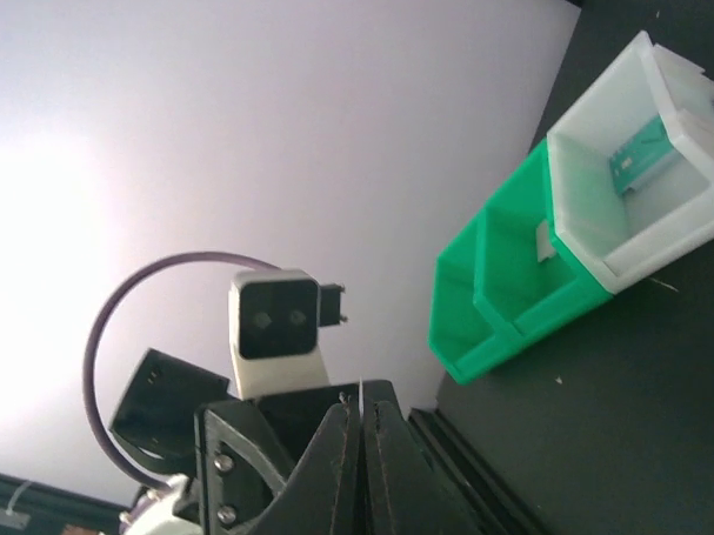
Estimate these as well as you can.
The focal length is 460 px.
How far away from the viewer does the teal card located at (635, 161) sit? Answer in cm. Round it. approx. 43cm
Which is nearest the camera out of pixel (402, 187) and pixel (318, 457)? pixel (318, 457)
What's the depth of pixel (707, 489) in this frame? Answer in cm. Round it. approx. 28cm
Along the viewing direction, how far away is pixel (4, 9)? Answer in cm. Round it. approx. 62cm
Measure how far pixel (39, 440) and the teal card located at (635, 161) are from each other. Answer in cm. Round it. approx. 84cm
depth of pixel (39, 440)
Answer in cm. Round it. approx. 66cm
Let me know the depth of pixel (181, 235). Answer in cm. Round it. approx. 67cm
